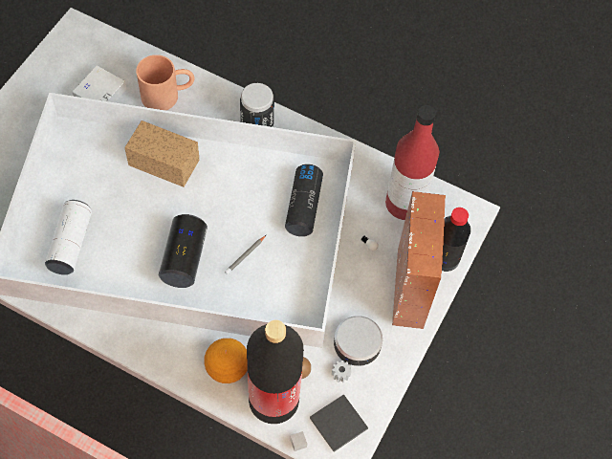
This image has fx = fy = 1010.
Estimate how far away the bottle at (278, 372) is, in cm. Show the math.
True size ≈ 8.3 cm
Edge pixels: (248, 372), (301, 372)
Apparent size = 301 - 248 = 53 px
Distance = focal length × true size / apparent size = 1010 × 8.3 / 53 = 158.2 cm
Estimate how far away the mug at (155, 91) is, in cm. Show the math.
True size ≈ 10.4 cm
Edge pixels: (146, 107), (172, 62)
Apparent size = √((172 - 146)² + (107 - 62)²) = 52 px
Distance = focal length × true size / apparent size = 1010 × 10.4 / 52 = 202.0 cm
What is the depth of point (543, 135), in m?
2.856
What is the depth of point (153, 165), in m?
1.927
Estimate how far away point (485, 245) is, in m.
2.680
